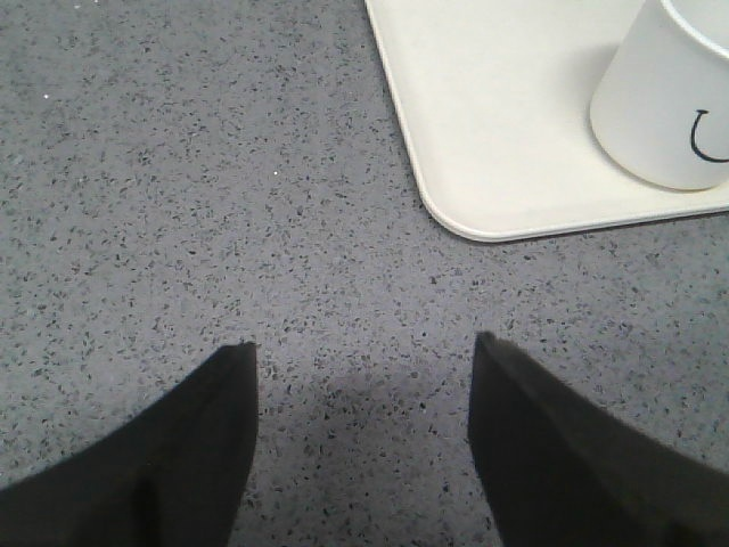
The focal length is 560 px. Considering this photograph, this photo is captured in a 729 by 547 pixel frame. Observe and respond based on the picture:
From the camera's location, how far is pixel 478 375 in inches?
4.52

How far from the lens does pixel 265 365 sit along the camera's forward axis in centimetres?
24.0

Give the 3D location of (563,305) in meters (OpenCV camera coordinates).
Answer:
(0.094, 0.027, 0.266)

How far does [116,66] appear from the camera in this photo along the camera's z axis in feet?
1.047

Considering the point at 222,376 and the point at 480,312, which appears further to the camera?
the point at 480,312

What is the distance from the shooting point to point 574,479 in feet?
0.249

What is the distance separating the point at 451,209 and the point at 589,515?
0.725 ft

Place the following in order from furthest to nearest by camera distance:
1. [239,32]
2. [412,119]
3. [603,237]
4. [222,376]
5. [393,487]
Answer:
[239,32]
[412,119]
[603,237]
[393,487]
[222,376]

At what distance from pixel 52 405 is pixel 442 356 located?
162 millimetres

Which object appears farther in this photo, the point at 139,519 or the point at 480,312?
the point at 480,312

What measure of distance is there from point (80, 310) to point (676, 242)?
289 millimetres

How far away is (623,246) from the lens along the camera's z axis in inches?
11.23

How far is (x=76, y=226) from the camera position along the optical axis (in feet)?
0.875

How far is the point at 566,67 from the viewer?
0.346 meters

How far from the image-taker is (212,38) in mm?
337

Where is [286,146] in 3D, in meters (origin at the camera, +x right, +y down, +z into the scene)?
(-0.042, -0.055, 0.300)

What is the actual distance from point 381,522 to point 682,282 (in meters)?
0.185

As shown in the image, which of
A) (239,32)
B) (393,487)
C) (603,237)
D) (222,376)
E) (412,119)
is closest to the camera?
(222,376)

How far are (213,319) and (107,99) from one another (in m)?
0.146

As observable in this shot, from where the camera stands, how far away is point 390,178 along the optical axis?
0.295 m

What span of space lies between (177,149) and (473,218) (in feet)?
0.518

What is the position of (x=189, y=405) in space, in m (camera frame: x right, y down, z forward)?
(-0.028, 0.025, 0.090)

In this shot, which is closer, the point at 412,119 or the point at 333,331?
the point at 333,331
